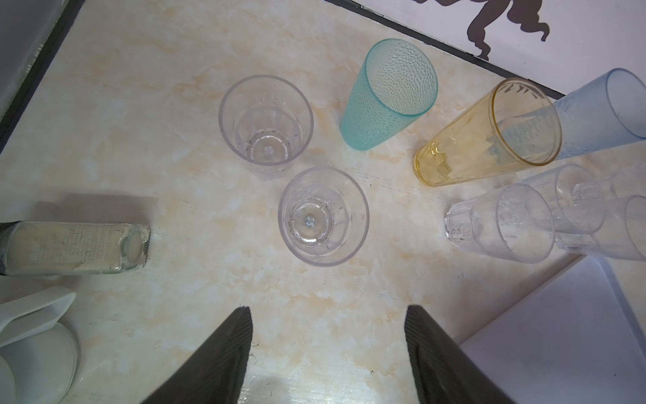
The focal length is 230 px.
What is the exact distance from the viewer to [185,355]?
230 mm

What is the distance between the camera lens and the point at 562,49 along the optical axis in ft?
1.341

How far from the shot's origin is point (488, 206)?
259 mm

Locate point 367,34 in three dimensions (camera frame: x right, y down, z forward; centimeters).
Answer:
(6.5, -23.9, 36.5)

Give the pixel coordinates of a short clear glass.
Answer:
(323,216)

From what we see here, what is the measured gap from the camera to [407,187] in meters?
0.330

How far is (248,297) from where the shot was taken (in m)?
0.254

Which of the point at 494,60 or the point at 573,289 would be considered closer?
the point at 573,289

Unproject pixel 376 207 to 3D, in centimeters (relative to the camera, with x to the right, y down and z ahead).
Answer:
(6.8, 2.0, 31.2)

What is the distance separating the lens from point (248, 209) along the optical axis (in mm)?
272

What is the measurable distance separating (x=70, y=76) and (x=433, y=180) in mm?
453

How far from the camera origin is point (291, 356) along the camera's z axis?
0.253 meters

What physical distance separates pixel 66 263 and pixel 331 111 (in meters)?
0.311

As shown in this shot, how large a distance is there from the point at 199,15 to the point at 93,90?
15.6cm

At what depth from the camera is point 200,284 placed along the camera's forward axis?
0.804 ft

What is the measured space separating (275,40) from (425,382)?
378 mm

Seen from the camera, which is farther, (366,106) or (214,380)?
(366,106)

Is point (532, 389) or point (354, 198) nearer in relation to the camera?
point (354, 198)
